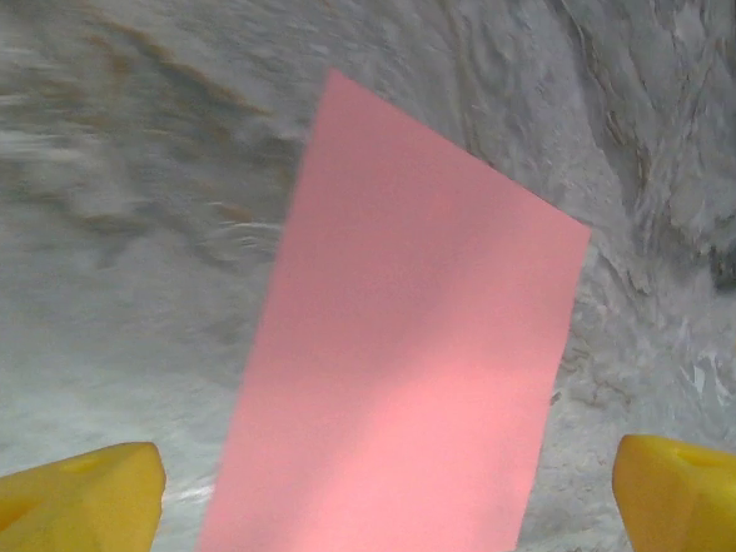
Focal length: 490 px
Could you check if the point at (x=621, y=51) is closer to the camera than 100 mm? No
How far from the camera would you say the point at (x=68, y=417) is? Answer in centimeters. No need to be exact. 14 cm.
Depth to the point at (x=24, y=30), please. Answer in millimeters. I'd say 128 mm.
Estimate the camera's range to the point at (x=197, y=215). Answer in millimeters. I'd estimate 159 mm.
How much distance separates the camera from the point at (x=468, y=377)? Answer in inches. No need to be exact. The depth is 10 in.
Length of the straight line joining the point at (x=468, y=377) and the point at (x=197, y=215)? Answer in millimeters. About 153 mm apart.
